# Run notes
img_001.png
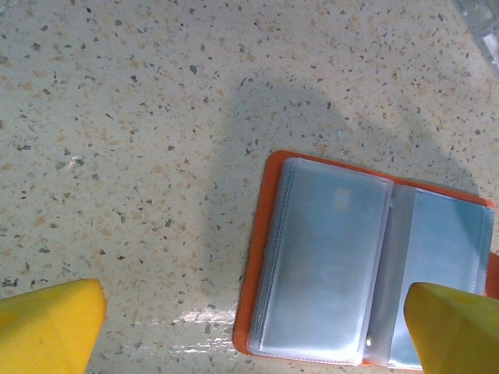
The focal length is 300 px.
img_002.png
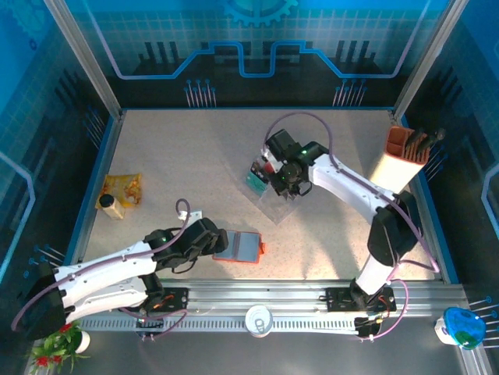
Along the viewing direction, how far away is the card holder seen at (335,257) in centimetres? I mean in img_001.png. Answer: 15.0
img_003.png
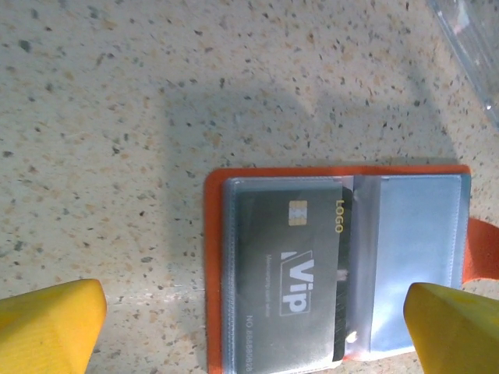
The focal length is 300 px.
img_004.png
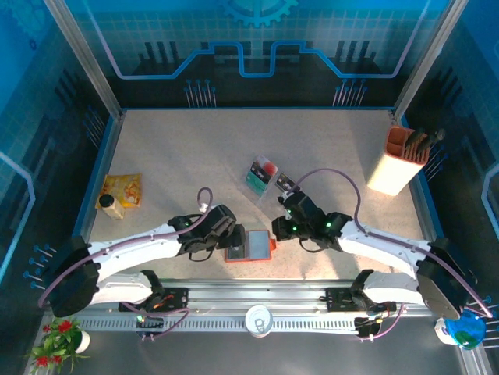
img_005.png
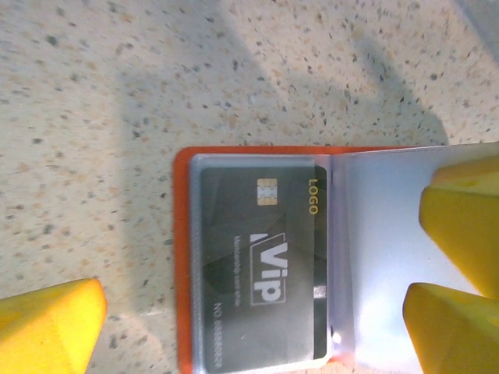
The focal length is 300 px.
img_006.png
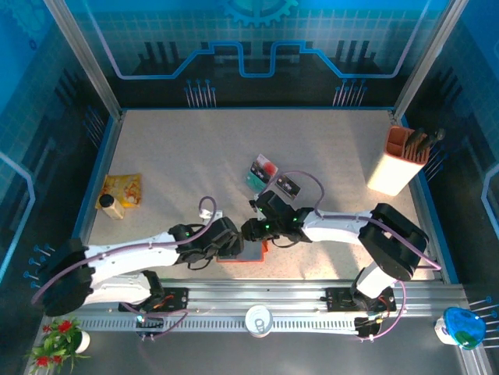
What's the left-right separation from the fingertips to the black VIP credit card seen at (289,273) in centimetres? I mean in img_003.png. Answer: 1.6 right
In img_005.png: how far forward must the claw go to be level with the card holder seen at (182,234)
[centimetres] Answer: 3.8
